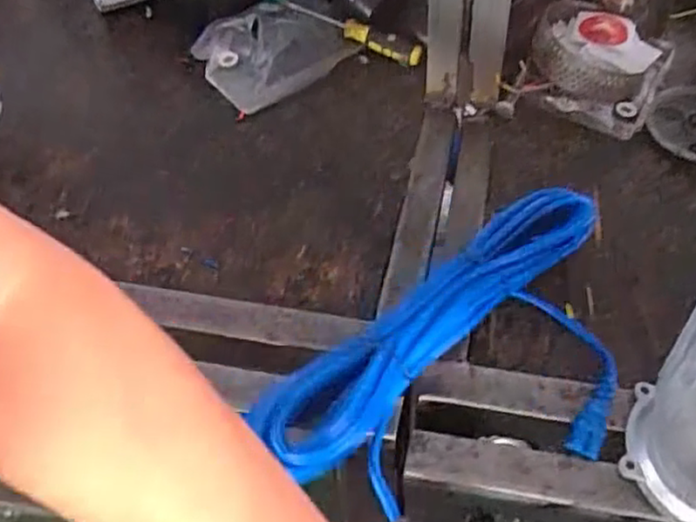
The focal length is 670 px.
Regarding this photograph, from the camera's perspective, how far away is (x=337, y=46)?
2.726ft

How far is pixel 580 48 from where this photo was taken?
28.74 inches

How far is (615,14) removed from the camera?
77.8cm

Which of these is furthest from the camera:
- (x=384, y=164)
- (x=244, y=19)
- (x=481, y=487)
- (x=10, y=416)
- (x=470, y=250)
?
(x=244, y=19)

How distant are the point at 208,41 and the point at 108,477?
634 mm

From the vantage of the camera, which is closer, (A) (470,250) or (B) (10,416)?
(B) (10,416)

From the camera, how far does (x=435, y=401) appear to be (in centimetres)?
55.9

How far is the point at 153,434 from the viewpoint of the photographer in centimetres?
31.9

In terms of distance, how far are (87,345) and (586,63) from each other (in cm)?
62.3

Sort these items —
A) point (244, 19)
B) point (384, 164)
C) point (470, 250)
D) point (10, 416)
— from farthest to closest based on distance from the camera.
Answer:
point (244, 19)
point (384, 164)
point (470, 250)
point (10, 416)

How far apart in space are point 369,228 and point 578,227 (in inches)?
8.09

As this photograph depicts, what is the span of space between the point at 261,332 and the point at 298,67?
0.38 metres

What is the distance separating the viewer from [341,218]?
0.70 meters

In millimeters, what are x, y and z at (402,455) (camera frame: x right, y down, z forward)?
(43, 151, 536)

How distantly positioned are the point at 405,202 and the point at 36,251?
1.425ft

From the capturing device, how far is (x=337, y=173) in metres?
0.75

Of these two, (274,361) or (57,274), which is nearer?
(57,274)

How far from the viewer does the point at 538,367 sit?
567mm

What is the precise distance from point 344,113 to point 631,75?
33.6cm

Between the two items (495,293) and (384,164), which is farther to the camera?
(384,164)

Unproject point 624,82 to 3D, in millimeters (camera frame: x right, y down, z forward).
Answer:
(316, -204, 740)

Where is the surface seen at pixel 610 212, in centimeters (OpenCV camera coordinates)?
(28.6, -5.3, 71.4)

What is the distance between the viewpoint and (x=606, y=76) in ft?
2.42
